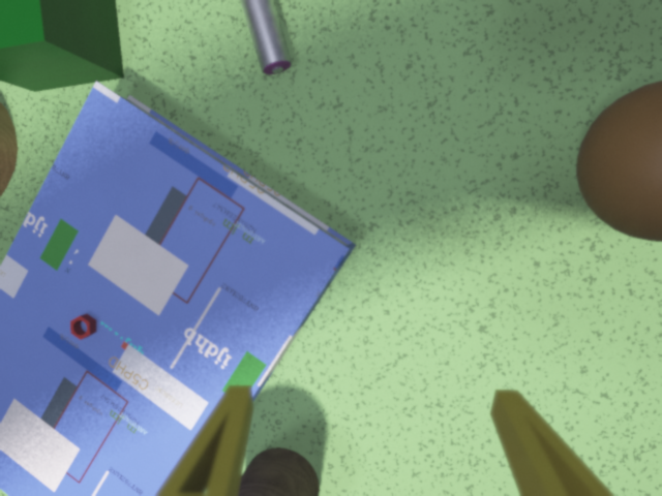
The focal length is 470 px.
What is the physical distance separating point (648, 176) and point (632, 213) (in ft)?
0.047

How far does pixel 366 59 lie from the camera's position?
0.210 meters

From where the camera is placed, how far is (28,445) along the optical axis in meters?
0.225

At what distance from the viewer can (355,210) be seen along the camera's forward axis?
21.6 cm

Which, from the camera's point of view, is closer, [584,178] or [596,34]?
[584,178]

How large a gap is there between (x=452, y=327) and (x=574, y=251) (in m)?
0.061

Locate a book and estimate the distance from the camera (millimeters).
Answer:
[155,298], 208 millimeters

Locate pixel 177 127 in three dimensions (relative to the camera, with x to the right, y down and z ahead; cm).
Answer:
(-7.4, -5.8, 22.7)

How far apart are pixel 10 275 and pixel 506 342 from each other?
0.757 ft

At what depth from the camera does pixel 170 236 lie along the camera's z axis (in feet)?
0.672

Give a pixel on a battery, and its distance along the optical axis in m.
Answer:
(267, 35), 0.202 m

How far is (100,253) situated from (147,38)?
10.6 cm

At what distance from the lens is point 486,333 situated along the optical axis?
0.210m

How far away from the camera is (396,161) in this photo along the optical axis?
211 mm

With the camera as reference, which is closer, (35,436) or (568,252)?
(568,252)

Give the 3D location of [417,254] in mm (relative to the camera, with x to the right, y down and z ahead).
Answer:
(39, 3, 212)

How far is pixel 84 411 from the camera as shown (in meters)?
0.219

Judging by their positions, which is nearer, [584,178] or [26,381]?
[584,178]

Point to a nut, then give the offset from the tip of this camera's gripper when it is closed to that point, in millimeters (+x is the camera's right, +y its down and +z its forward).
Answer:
(78, 327), offset (-124, 6, 120)

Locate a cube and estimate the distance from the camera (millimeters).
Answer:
[59, 42], 188 millimeters

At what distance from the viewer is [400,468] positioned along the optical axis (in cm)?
22.1
